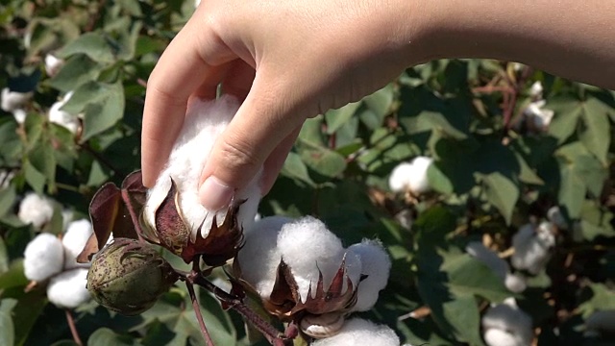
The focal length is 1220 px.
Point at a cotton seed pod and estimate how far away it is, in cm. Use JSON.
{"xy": [129, 276], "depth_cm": 54.5}
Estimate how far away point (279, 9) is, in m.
0.55
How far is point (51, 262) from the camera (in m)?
0.76
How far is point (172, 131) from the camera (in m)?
0.59
